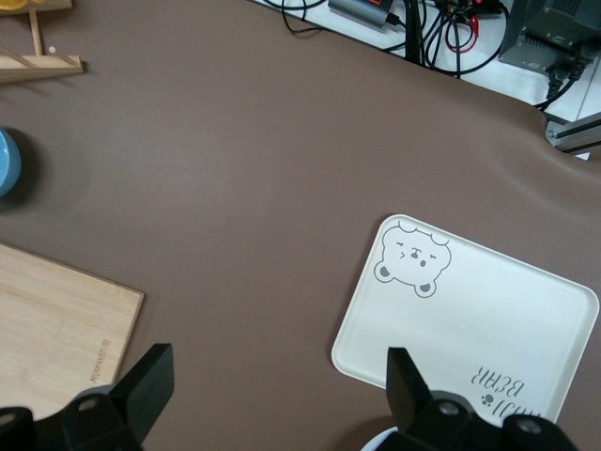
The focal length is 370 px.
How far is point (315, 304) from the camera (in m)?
0.576
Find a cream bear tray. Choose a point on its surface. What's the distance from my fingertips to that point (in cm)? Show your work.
Where the fingertips would meet: pixel (280, 367), depth ≈ 16.4 cm
Cream bear tray: pixel (493, 328), depth ≈ 58.0 cm
Ahead = object depth - fingertip depth = 58.0 - 16.4 = 41.6 cm
Right of the fingertips ≈ 31.5 cm
Down from the fingertips ≈ 9.6 cm
Total distance = sqrt(ahead^2 + right^2 + down^2) = sqrt(41.6^2 + 31.5^2 + 9.6^2) = 53.1 cm
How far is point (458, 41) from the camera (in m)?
0.582
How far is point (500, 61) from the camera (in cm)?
58.7
